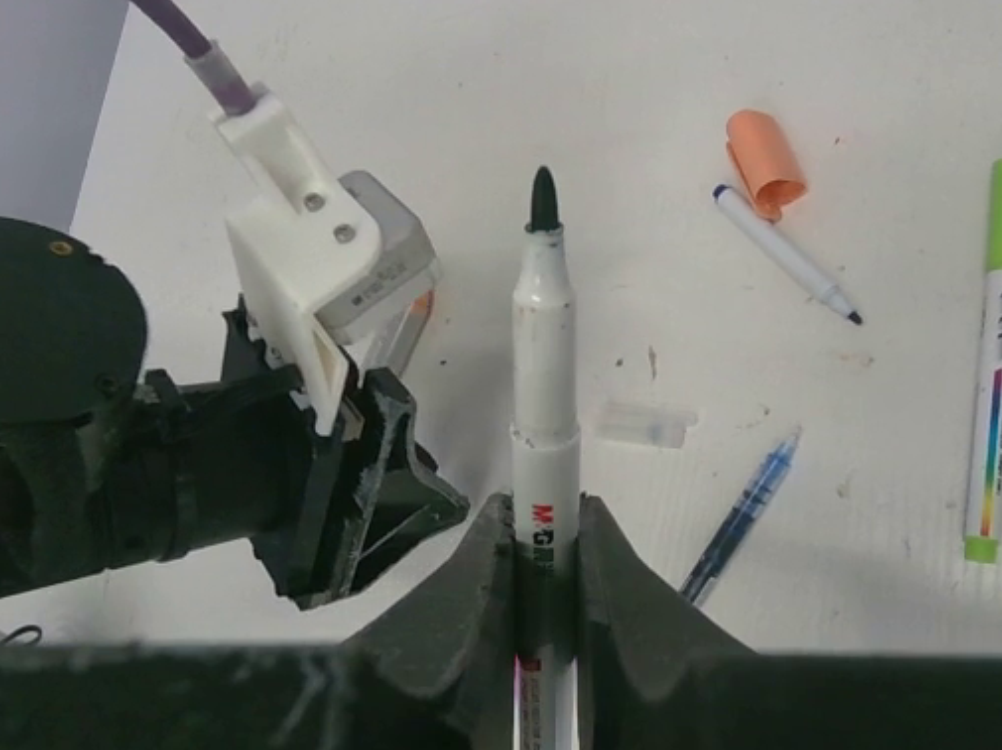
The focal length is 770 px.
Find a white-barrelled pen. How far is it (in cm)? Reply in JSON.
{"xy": [542, 437], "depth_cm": 10.5}
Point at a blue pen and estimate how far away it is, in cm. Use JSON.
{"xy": [758, 491], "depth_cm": 29.6}
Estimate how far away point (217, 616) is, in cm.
46.7
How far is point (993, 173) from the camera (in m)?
0.273
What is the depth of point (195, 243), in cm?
56.8
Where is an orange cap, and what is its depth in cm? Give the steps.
Pixel: (762, 157)
Opposite edges: (740, 111), (785, 204)
Span in the image = √((785 - 740)² + (204 - 111)²) = 103 px
Physical span ≈ 4.2 cm
Distance from the camera = focal length × physical span / span in the image = 770 × 4.2 / 103 = 31.4 cm
